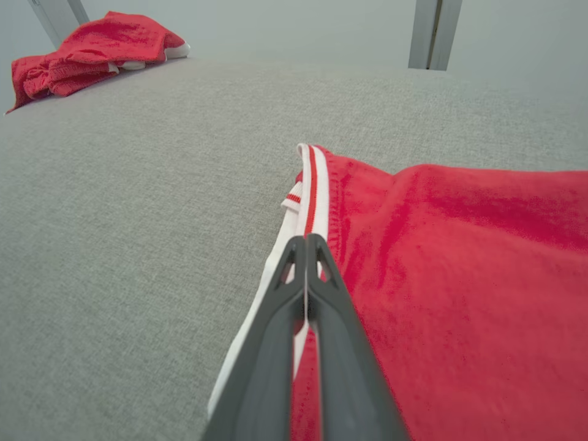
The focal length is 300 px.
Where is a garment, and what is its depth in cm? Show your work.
Pixel: (122, 40)
Opposite edges: (12, 79), (165, 28)
Size in pixels = √((165 - 12)² + (79 - 28)²) = 161 px
True size ≈ 22.4 cm
Distance from the camera = focal length · true size / size in pixels = 300 · 22.4 / 161 = 41.7 cm
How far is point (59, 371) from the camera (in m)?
0.150
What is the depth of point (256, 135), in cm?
25.3
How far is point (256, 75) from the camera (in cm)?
36.2
